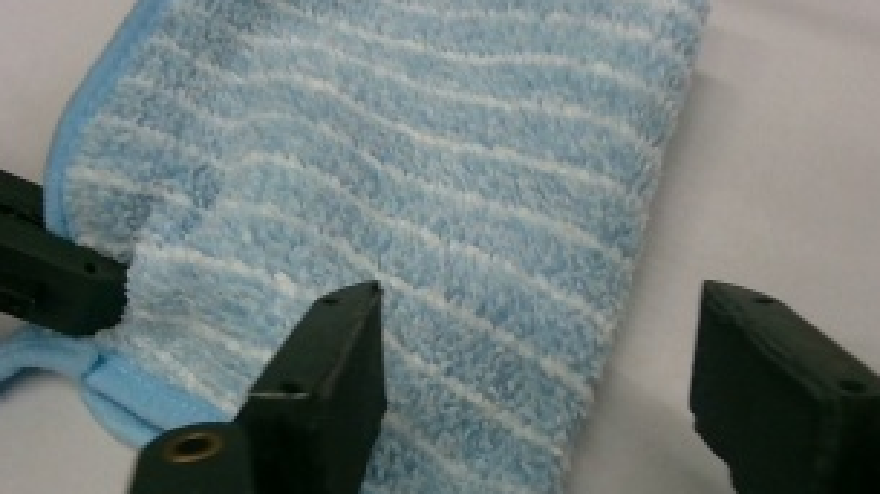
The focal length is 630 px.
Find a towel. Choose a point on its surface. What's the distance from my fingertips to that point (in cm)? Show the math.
Where the fingertips would meet: at (533, 322), depth ≈ 11.2 cm
Towel: at (422, 186), depth ≈ 16.0 cm
Ahead = object depth - fingertip depth = 16.0 - 11.2 = 4.8 cm
Right of the fingertips ≈ -2.4 cm
Down from the fingertips ≈ -3.2 cm
Distance = sqrt(ahead^2 + right^2 + down^2) = sqrt(4.8^2 + (-2.4)^2 + (-3.2)^2) = 6.2 cm
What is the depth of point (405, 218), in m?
0.16
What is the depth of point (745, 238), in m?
0.15
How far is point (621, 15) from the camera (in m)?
0.16
